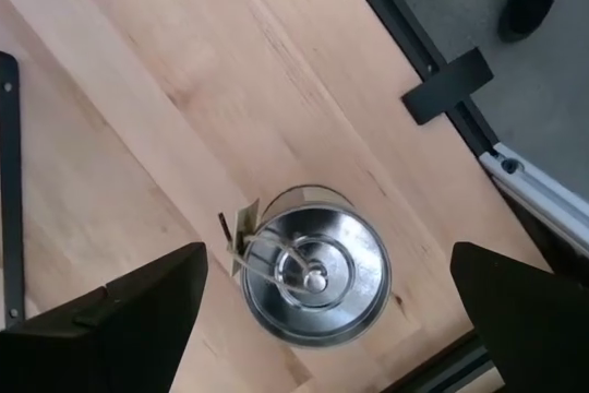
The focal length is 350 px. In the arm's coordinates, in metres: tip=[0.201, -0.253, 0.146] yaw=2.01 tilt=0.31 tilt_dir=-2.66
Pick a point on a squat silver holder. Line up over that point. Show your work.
Squat silver holder: pixel (314, 277)
Going straight down, the gripper lands at: (324, 234)
Gap right in the picture ≈ -0.005 m
Gap up in the picture ≈ -0.020 m
Picture right, in the arm's axes = (cos(yaw), sin(yaw)) = (cos(2.01), sin(2.01)) = (-0.425, 0.905)
Picture up, in the arm's axes = (-sin(yaw), cos(yaw)) = (-0.905, -0.425)
Move = gap right * picture right + gap up * picture up = -0.005 * (-0.425, 0.905) + (-0.020) * (-0.905, -0.425) = (0.020, 0.004) m
New position = tip + move = (0.201, -0.253) + (0.020, 0.004) = (0.221, -0.249) m
Length of the move = sqrt(0.020^2 + 0.004^2) = 0.02040 m
Lined up before moving (within 0.02 m)? 0.02040 >= 0.02, so no
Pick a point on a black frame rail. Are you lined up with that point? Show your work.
Black frame rail: pixel (9, 186)
Going straight down, the gripper lands at: (324, 234)
Gap right in the picture ≈ -0.231 m
Gap up in the picture ≈ 0.025 m
Picture right, in the arm's axes = (cos(yaw), sin(yaw)) = (cos(2.01), sin(2.01)) = (-0.425, 0.905)
Picture up, in the arm's axes = (-sin(yaw), cos(yaw)) = (-0.905, -0.425)
Move = gap right * picture right + gap up * picture up = -0.231 * (-0.425, 0.905) + 0.025 * (-0.905, -0.425) = (0.076, -0.220) m
New position = tip + move = (0.201, -0.253) + (0.076, -0.220) = (0.277, -0.473) m
Length of the move = sqrt(0.076^2 + (-0.220)^2) = 0.233 m
Lined up (within 0.02 m)? 0.233 >= 0.02, so no
